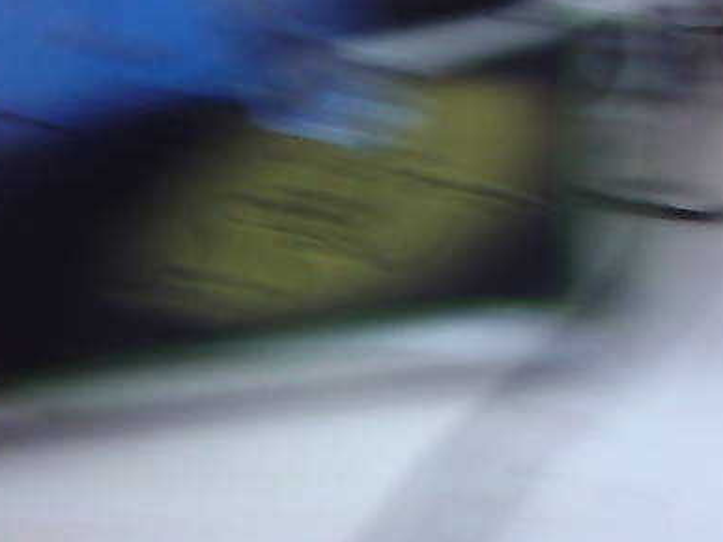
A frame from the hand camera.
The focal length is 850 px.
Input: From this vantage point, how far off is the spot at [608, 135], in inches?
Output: 15.0 inches
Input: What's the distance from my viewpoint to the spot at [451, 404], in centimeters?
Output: 36.0 centimeters
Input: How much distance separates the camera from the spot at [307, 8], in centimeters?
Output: 58.8 centimeters
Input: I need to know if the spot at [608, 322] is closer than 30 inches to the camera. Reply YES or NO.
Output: YES
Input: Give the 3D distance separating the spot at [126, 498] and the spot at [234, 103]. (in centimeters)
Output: 26.2 centimeters
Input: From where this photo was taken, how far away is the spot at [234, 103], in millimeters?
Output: 554 millimeters
